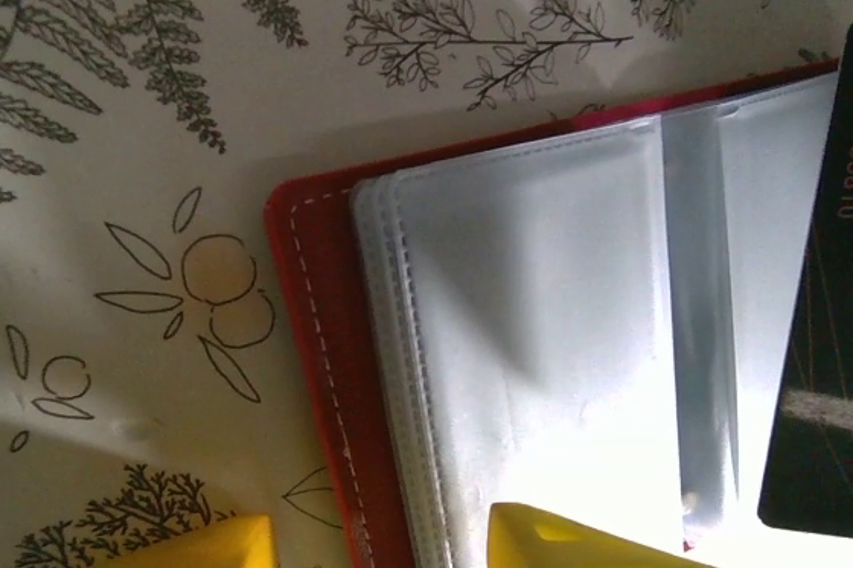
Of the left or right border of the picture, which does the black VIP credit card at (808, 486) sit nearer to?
right

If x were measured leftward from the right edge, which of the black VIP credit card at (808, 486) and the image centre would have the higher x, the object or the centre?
the centre

